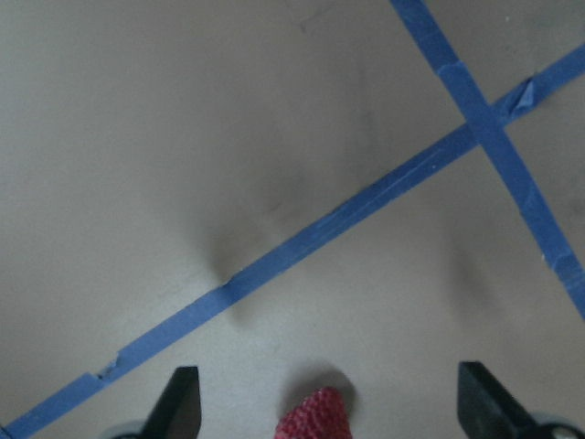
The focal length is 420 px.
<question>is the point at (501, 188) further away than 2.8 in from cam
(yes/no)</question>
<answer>yes</answer>
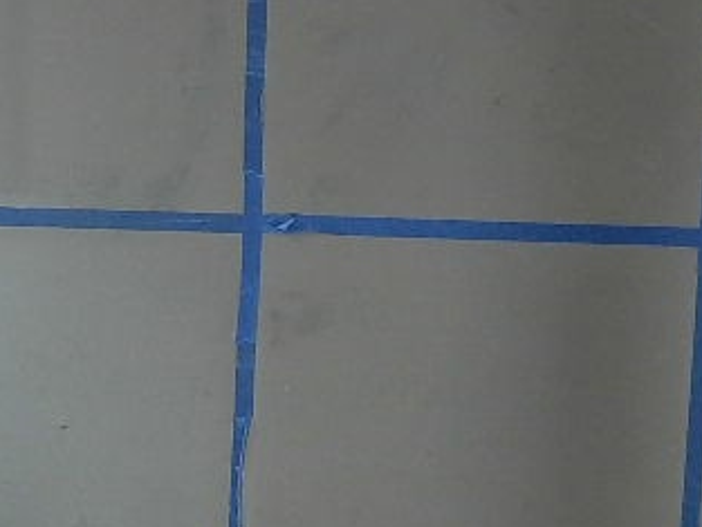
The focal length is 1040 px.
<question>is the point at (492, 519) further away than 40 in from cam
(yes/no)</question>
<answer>no</answer>
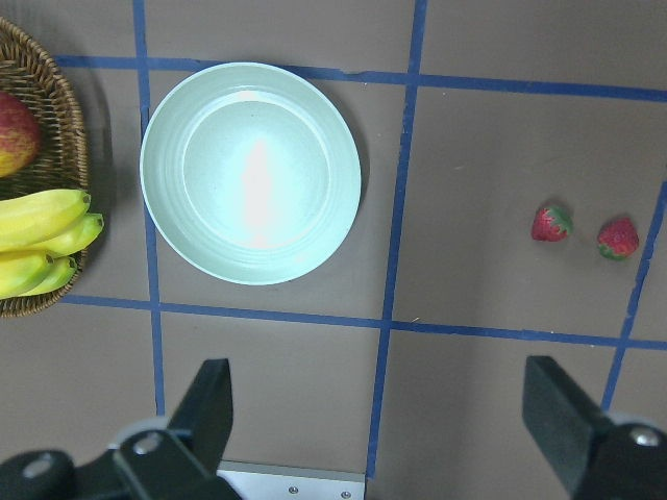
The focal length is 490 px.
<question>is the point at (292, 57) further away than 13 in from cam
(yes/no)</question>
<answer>yes</answer>
